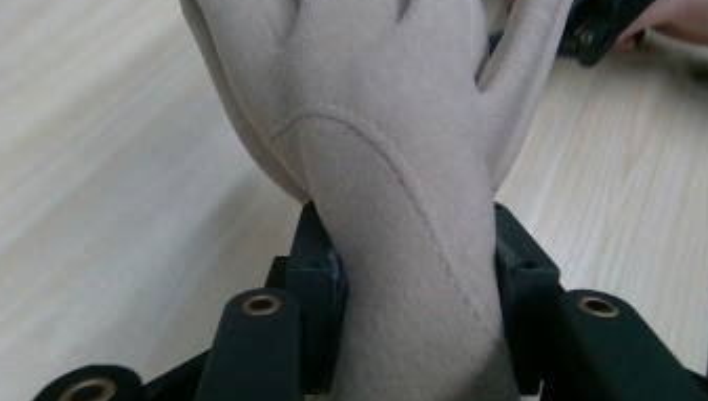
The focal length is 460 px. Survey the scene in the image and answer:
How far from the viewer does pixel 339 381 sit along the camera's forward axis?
76 mm

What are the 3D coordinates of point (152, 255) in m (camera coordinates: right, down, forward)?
(-0.081, 0.022, 0.184)

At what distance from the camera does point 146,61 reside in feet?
0.73

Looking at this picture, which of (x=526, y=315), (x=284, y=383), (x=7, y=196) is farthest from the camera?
(x=7, y=196)

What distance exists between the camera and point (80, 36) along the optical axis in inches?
8.70

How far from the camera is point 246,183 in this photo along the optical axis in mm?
208

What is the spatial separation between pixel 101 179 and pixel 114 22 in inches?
3.52

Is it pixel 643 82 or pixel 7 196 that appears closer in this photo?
pixel 7 196

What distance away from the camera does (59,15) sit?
0.734 feet

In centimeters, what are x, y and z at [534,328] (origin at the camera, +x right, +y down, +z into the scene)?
(3.2, 2.2, 7.9)

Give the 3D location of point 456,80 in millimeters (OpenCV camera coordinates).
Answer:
(21, -24, 92)

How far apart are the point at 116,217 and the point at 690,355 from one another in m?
0.28

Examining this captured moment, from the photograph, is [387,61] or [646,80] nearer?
[387,61]

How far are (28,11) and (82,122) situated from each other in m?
0.07

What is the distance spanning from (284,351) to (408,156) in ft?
0.13

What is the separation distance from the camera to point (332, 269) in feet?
0.26

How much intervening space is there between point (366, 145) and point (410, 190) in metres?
0.01

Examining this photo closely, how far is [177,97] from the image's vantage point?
21.9 cm

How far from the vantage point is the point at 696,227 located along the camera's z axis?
0.856 feet

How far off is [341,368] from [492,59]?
0.08 meters

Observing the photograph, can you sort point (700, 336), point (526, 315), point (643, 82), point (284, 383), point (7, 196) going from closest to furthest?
point (284, 383) < point (526, 315) < point (7, 196) < point (700, 336) < point (643, 82)

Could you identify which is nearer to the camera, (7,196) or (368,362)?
(368,362)

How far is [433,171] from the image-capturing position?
8.3cm
